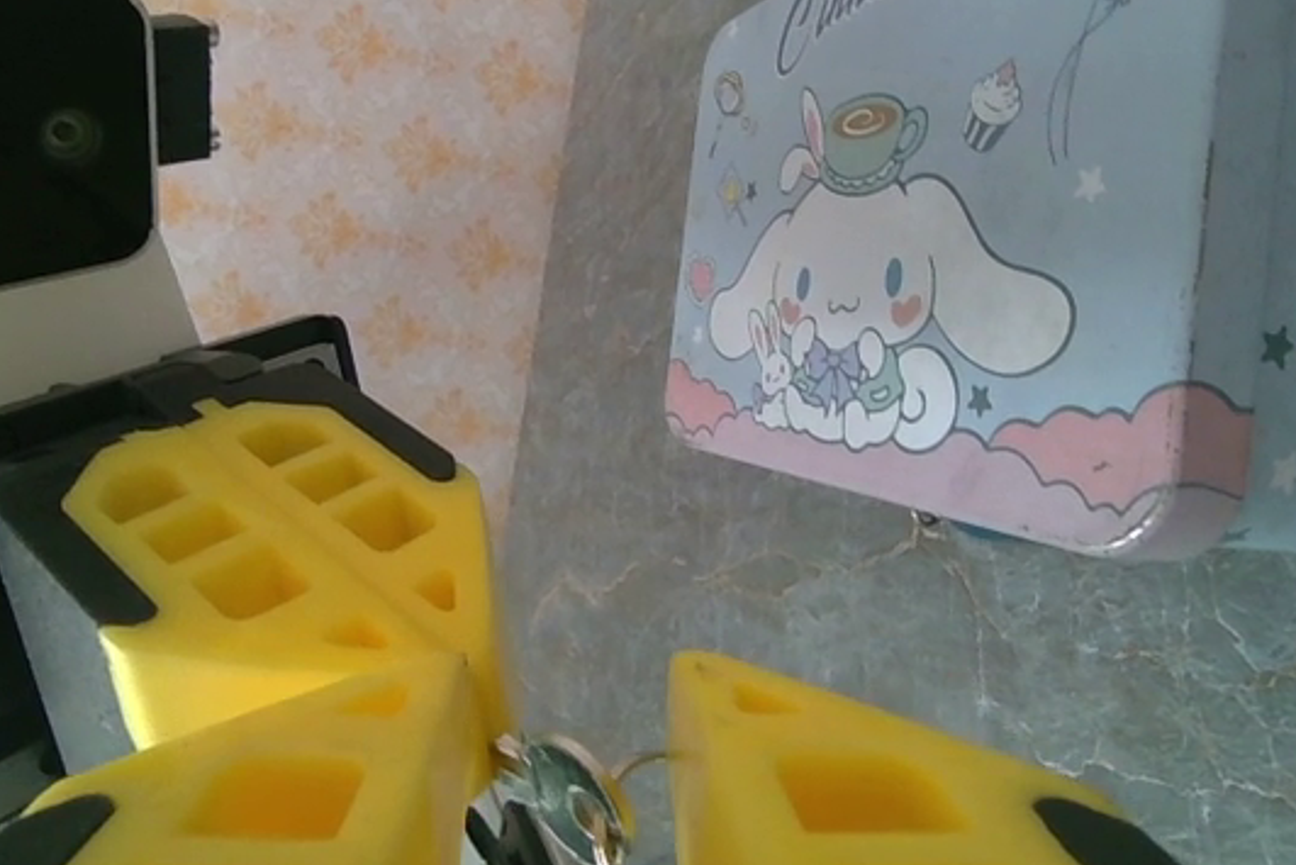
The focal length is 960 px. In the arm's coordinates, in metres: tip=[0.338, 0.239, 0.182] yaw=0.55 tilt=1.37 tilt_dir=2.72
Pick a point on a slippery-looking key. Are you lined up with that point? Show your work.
Slippery-looking key: pixel (554, 778)
Where the gripper would land if lowered straight down: (1252, 725)
Offset right in the image ≈ -0.003 m
Offset up in the image ≈ -0.007 m
Image right, in the arm's axes = (cos(yaw), sin(yaw)) = (cos(0.55), sin(0.55)) = (0.853, 0.523)
Image up, in the arm's axes = (-sin(yaw), cos(yaw)) = (-0.523, 0.853)
Move = offset right * image right + offset up * image up = -0.003 * (0.853, 0.523) + (-0.007) * (-0.523, 0.853) = (0.001, -0.008) m
Goal = tip + move = (0.338, 0.239) + (0.001, -0.008) = (0.339, 0.231) m
Length of the move = sqrt(0.001^2 + (-0.008)^2) = 0.008 m
Lined up (within 0.02 m)? 0.008 < 0.02, so yes
